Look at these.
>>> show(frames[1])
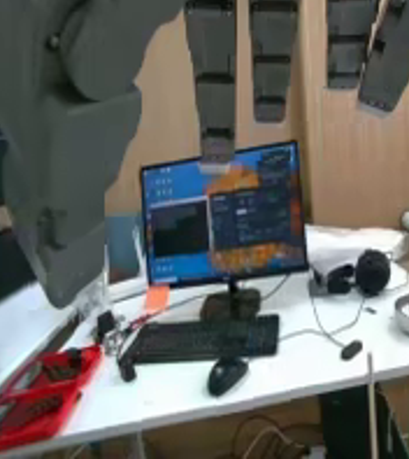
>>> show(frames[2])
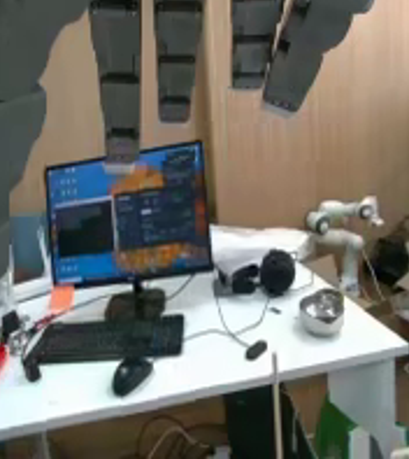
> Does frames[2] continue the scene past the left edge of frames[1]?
no
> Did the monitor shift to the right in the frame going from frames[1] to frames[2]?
no
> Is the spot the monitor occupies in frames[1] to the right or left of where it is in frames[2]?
right
